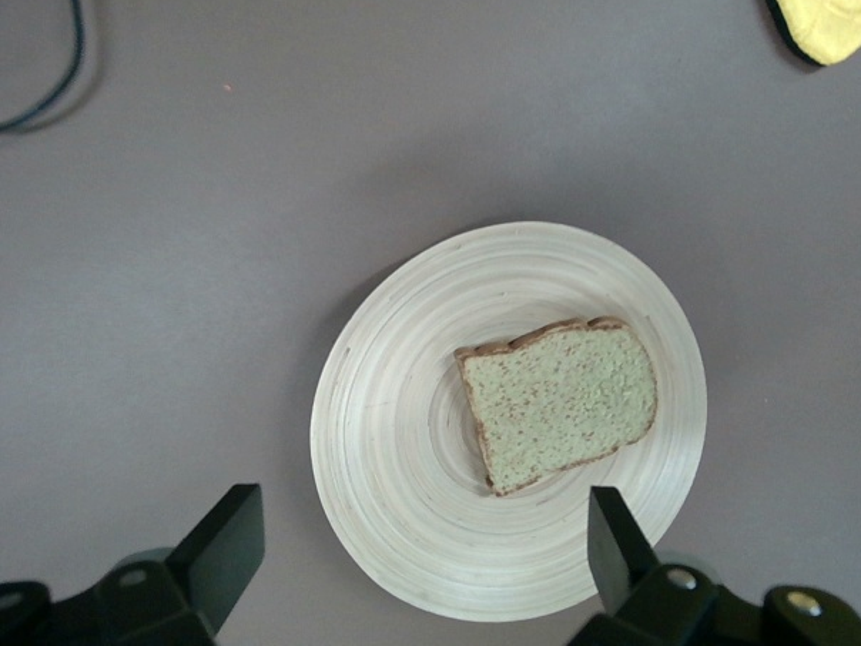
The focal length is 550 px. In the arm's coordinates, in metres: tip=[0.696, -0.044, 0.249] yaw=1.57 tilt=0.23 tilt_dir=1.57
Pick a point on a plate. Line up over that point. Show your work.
Plate: pixel (461, 552)
Where the gripper would land: (372, 371)
Offset right in the picture ≈ 0.066 m
Offset up in the picture ≈ -0.152 m
Picture right, in the arm's axes = (cos(yaw), sin(yaw)) = (cos(1.57), sin(1.57)) = (0.001, 1.000)
Picture up, in the arm's axes = (-sin(yaw), cos(yaw)) = (-1.000, 0.001)
Move = offset right · picture right + offset up · picture up = 0.066 · (0.001, 1.000) + (-0.152) · (-1.000, 0.001) = (0.152, 0.066) m
Target = tip + move = (0.696, -0.044) + (0.152, 0.066) = (0.848, 0.022) m
Length of the move = √(0.152² + 0.066²) = 0.166 m
Lined up to begin with (within 0.02 m)? 0.166 ≥ 0.02, so no
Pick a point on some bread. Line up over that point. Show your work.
Bread: pixel (562, 395)
Where the gripper would land: (372, 371)
Offset right in the picture ≈ 0.141 m
Offset up in the picture ≈ -0.026 m
Picture right, in the arm's axes = (cos(yaw), sin(yaw)) = (cos(1.57), sin(1.57)) = (0.001, 1.000)
Picture up, in the arm's axes = (-sin(yaw), cos(yaw)) = (-1.000, 0.001)
Move = offset right · picture right + offset up · picture up = 0.141 · (0.001, 1.000) + (-0.026) · (-1.000, 0.001) = (0.026, 0.141) m
Target = tip + move = (0.696, -0.044) + (0.026, 0.141) = (0.722, 0.097) m
Length of the move = √(0.026² + 0.141²) = 0.143 m
Lined up to begin with (within 0.02 m)? 0.143 ≥ 0.02, so no
